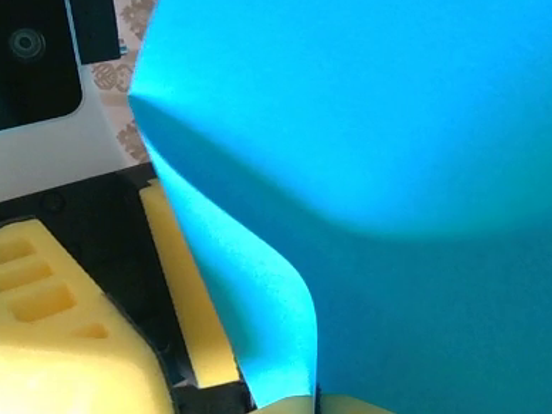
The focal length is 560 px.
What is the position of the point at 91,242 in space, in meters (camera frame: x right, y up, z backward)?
(-0.052, -0.010, -0.162)

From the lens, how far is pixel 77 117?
16.6cm

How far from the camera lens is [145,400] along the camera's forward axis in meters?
0.093

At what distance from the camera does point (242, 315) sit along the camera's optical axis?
0.121m

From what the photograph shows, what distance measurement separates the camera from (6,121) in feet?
0.513

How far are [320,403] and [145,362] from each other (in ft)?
0.097

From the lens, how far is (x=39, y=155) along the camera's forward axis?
164mm

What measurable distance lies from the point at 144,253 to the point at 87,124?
0.139 ft

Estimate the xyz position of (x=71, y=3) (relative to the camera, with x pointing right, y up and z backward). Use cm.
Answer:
(-5.4, 5.4, -15.1)

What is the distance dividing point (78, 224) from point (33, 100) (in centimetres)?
3.6

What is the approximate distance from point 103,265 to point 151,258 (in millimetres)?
15

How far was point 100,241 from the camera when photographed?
16.3 centimetres

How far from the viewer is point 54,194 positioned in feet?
0.516

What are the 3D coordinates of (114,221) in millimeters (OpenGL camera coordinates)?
(-47, -4, -165)

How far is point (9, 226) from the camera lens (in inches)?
5.25

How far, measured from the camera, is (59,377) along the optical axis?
9.5 cm
